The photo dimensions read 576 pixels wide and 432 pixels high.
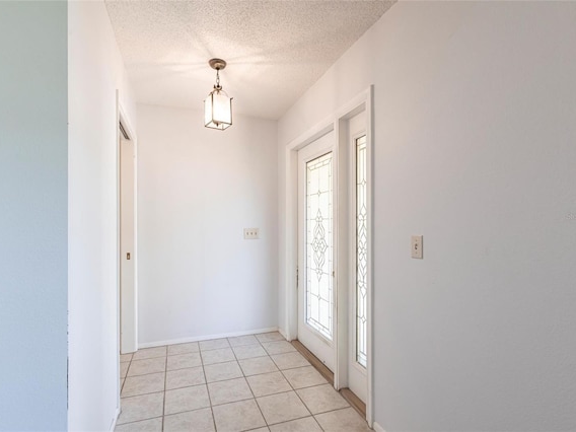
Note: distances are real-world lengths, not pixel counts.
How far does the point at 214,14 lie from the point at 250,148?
1735 millimetres

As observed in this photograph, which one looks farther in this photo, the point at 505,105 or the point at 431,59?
the point at 431,59

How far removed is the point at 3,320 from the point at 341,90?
2197 millimetres

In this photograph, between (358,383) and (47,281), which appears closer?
(47,281)

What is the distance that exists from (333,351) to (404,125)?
71.1 inches

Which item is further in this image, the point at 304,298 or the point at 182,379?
the point at 304,298

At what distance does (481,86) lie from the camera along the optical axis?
4.07 ft

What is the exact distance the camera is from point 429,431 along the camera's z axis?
58.6 inches

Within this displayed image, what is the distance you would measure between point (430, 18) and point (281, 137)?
83.2 inches

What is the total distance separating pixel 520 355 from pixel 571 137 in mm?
727

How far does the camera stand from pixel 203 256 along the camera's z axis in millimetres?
3220

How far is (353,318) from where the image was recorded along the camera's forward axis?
7.59ft

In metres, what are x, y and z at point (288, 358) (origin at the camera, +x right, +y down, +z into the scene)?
(0.00, 1.29, 2.83)

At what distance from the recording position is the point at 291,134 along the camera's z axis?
3.19m

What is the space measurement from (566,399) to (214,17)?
2245 mm

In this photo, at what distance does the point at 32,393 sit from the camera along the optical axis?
1.01 metres

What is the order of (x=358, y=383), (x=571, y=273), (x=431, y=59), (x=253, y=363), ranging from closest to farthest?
(x=571, y=273) → (x=431, y=59) → (x=358, y=383) → (x=253, y=363)

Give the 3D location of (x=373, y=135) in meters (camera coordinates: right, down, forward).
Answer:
(0.51, -0.48, 1.88)

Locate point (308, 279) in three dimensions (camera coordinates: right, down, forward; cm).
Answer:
(20, 63, 311)

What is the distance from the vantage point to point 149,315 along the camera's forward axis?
3.04m

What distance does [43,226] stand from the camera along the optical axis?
1019mm

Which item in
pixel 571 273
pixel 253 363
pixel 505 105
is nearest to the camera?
pixel 571 273

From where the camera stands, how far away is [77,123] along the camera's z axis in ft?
3.82
